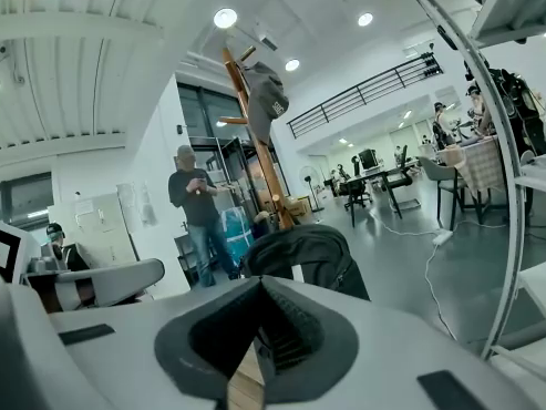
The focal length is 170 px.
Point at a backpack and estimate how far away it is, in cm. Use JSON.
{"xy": [302, 256], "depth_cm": 35.7}
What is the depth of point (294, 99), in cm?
608.5
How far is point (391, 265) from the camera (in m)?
1.208
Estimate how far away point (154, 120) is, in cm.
279.5
